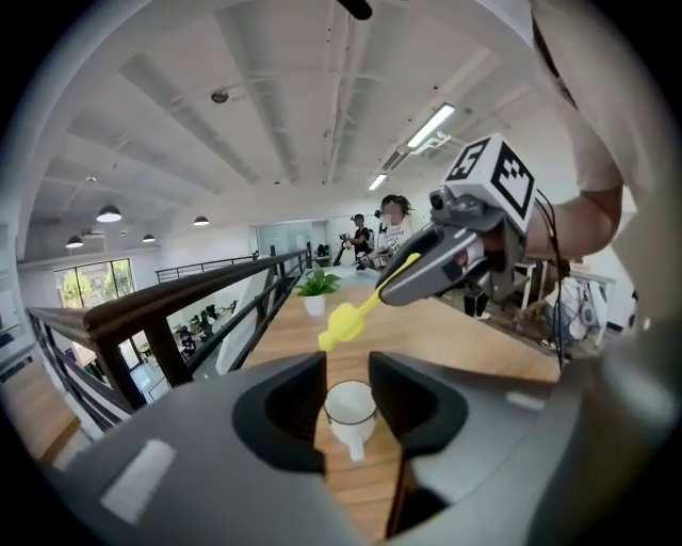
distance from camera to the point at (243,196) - 4.90 m
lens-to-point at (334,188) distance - 5.44 m
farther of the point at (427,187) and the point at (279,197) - the point at (279,197)
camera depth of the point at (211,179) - 3.78 m
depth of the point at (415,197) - 4.93 m
